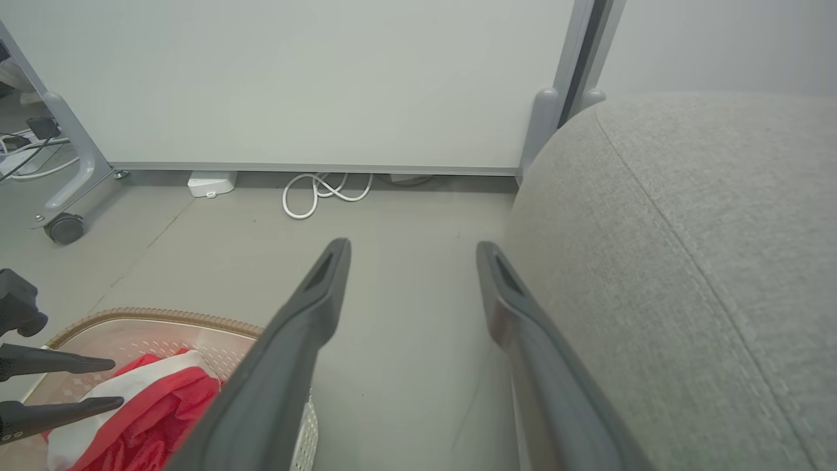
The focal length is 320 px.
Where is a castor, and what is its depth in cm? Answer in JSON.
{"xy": [63, 229], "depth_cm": 62.2}
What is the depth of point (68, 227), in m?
0.630
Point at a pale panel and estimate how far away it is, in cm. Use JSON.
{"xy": [327, 79], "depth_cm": 56.3}
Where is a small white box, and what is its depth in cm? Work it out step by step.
Position in the image: (210, 183)
Endpoints: (188, 184), (234, 184)
Apparent size = 234 - 188 = 46 px
Actual size: about 10.0 cm
Depth = focal length * actual size / apparent size = 320 * 10.0 / 46 = 69.6 cm
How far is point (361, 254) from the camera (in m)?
0.608
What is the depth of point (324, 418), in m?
0.410
